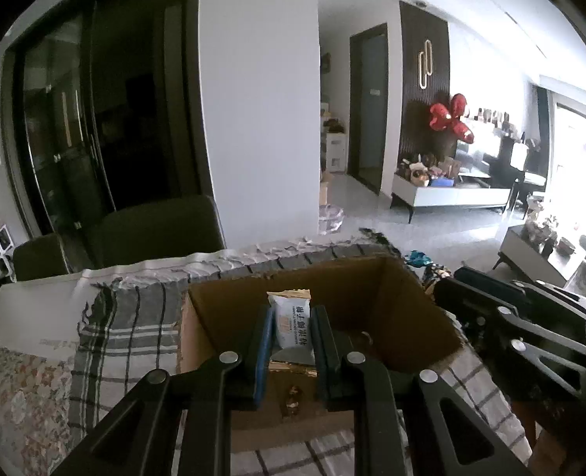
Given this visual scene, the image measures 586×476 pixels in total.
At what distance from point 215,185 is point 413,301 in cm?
116.4

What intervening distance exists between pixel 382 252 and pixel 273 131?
2.958 ft

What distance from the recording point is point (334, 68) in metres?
3.014

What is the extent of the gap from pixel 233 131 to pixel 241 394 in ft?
3.951

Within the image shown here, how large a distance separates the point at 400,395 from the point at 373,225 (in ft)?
7.059

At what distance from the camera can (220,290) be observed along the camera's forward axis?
0.756 feet

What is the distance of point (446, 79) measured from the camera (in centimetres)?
172.9

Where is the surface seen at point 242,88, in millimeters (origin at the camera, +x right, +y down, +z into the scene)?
(-240, -725, 977)

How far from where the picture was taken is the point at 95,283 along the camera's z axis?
43.1cm

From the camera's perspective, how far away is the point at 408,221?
2.145 meters

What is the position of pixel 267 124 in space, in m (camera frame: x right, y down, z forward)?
(-0.127, -0.572, 1.105)

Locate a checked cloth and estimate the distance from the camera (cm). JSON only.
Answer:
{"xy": [114, 330], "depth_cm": 32.9}

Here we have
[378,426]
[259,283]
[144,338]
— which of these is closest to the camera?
[378,426]

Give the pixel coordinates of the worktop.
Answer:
[29, 306]

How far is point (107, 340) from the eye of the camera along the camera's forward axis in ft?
1.007

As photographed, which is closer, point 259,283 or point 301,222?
point 259,283

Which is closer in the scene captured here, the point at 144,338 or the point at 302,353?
the point at 302,353

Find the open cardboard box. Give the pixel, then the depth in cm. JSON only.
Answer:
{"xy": [418, 318], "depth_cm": 21.7}

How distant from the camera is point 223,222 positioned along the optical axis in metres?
1.320

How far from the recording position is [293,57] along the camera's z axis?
0.943 meters

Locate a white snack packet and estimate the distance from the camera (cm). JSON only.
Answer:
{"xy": [290, 324], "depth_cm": 11.5}
